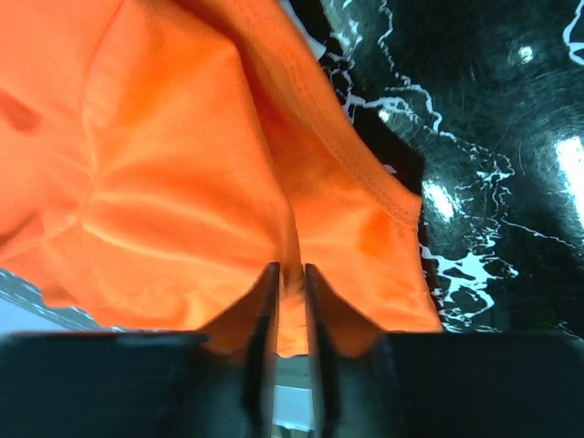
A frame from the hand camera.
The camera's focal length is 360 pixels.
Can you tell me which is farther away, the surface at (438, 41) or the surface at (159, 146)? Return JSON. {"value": "surface at (159, 146)"}
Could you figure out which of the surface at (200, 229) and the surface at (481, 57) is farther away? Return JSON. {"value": "surface at (200, 229)"}
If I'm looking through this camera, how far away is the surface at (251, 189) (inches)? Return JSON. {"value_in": 6.8}
